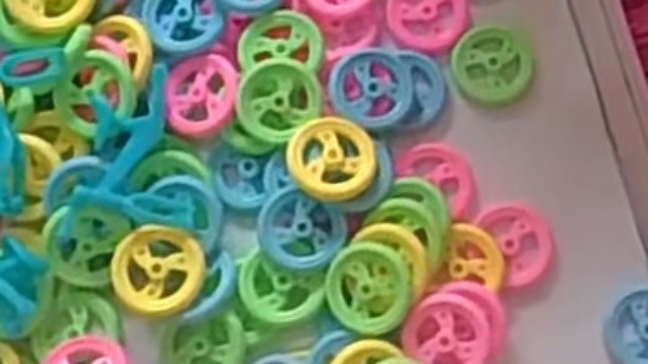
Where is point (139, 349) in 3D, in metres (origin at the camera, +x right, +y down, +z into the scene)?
(-0.062, 0.056, 0.389)

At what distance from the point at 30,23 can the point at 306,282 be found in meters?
0.129

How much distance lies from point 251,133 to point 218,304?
0.193 ft

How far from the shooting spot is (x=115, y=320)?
38.4 cm

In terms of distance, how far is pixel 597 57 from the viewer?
0.398 metres

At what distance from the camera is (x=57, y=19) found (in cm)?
38.6

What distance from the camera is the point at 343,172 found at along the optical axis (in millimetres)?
373

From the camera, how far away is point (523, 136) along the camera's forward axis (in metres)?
0.390

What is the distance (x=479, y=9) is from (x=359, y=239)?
3.85 inches

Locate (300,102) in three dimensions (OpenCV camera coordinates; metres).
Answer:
(-0.008, -0.028, 0.388)

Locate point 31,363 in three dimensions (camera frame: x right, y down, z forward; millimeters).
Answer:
(-96, 59, 383)

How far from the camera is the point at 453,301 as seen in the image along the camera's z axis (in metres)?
0.367

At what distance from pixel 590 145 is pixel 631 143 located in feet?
0.051

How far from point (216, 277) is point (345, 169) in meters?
0.057

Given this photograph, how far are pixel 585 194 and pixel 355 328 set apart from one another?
94 mm

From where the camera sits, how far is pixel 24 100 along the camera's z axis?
1.281 ft

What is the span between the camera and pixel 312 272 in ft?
1.232

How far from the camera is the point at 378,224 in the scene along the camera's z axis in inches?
14.64
